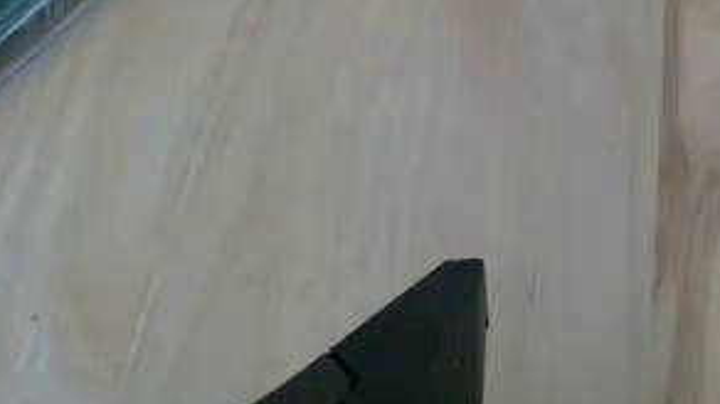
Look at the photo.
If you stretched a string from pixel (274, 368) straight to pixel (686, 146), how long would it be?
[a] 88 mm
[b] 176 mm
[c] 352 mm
a
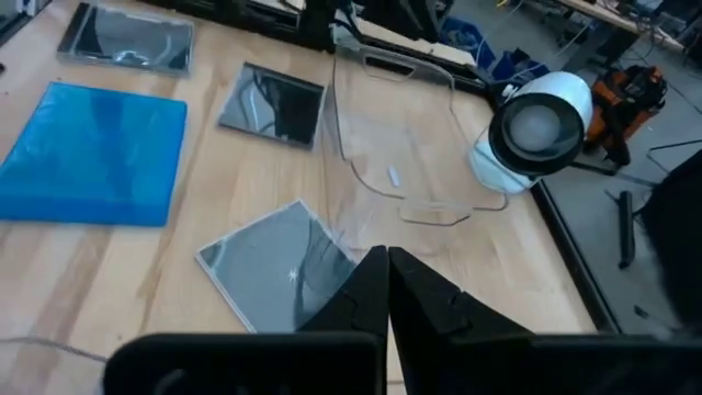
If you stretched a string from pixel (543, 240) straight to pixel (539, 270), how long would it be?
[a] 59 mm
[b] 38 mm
a
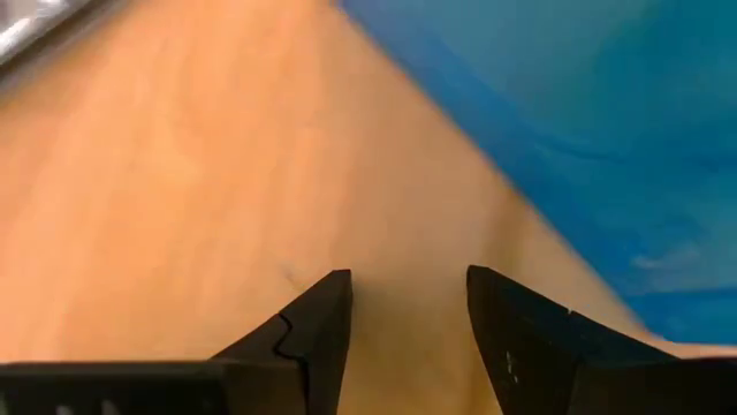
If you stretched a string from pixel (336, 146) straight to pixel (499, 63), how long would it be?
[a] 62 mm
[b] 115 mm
a
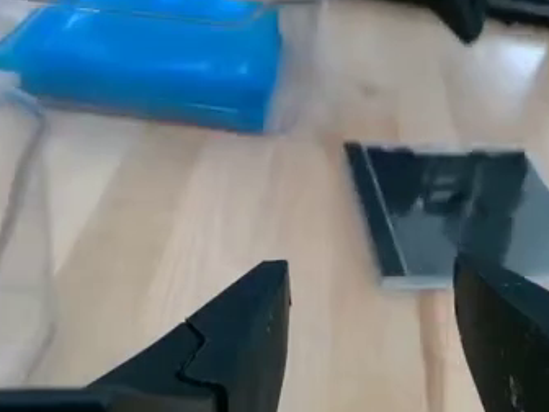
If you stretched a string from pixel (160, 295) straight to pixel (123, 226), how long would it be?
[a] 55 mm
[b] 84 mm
a
